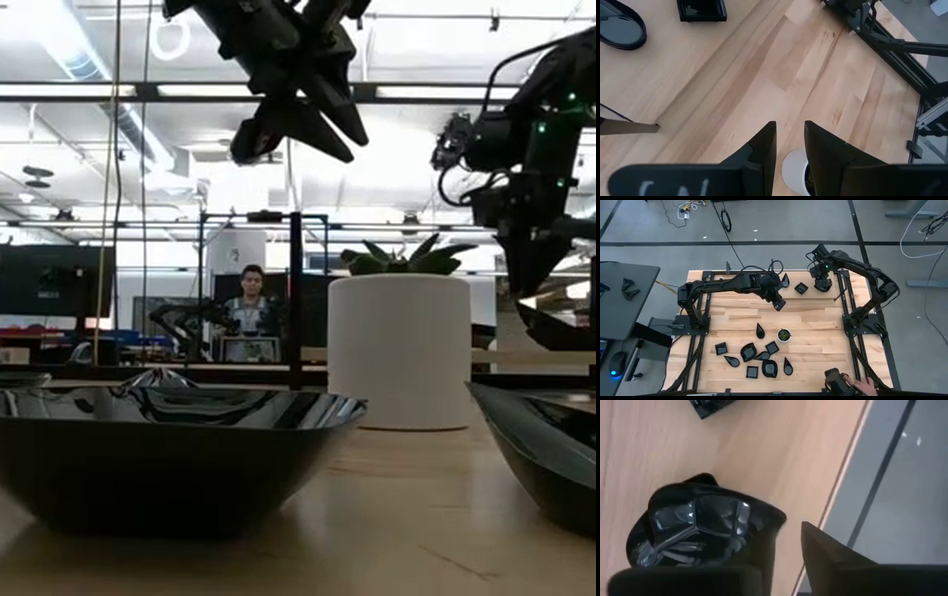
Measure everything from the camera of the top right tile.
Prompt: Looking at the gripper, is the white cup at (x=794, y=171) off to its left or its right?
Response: Hmm, right.

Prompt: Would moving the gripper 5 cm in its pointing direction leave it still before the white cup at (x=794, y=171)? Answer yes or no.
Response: Yes.

